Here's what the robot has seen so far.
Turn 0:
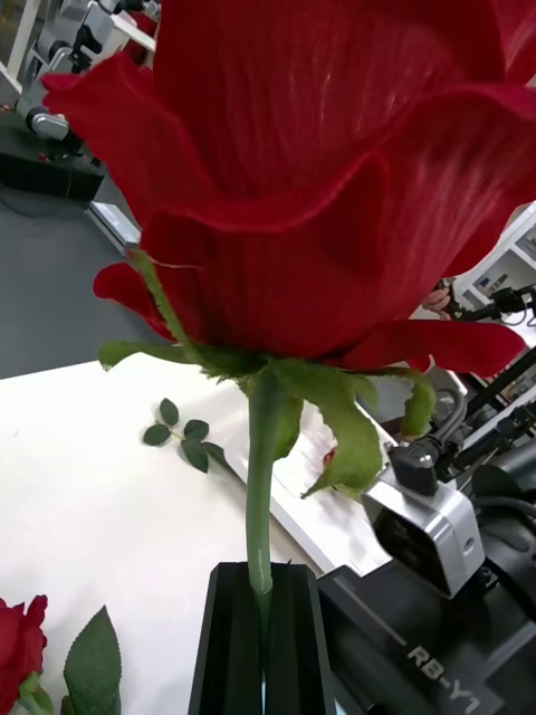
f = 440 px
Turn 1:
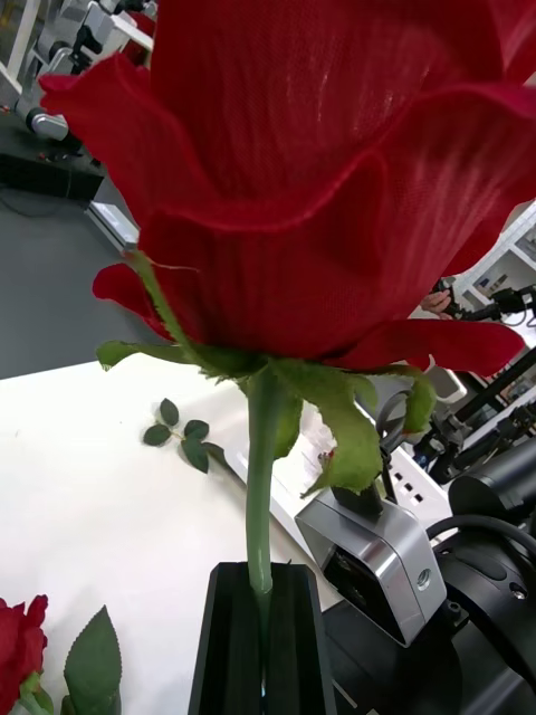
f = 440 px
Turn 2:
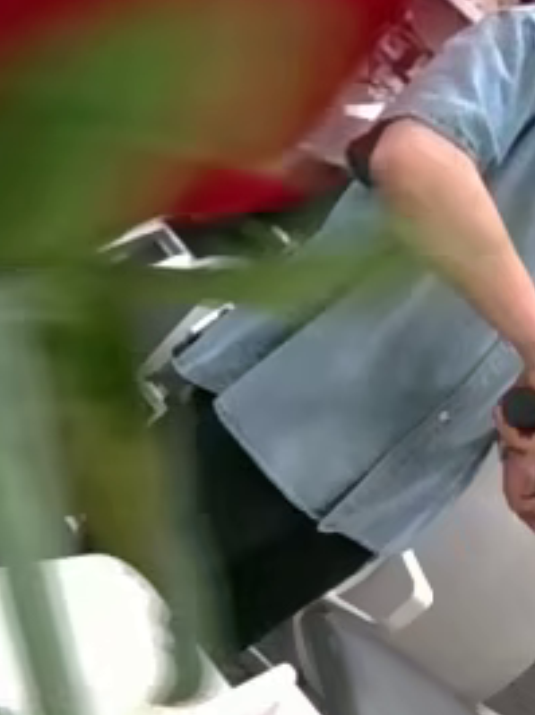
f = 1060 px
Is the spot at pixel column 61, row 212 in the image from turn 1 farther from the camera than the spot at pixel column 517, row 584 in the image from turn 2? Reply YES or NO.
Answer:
YES
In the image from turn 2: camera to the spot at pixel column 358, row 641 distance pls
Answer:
2.06 meters
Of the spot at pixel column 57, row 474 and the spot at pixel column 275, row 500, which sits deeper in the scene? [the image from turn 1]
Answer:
The spot at pixel column 275, row 500
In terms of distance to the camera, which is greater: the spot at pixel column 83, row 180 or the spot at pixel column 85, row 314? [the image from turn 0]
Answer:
The spot at pixel column 83, row 180
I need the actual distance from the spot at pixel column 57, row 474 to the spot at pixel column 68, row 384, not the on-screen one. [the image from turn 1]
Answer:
0.14 meters
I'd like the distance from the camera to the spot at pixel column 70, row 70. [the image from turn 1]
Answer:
2.15 meters
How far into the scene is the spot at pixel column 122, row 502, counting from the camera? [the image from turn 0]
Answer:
0.50 meters
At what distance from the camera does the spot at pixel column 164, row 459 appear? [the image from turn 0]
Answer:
0.59 meters
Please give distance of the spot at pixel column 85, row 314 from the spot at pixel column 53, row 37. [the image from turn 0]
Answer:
1.42 meters
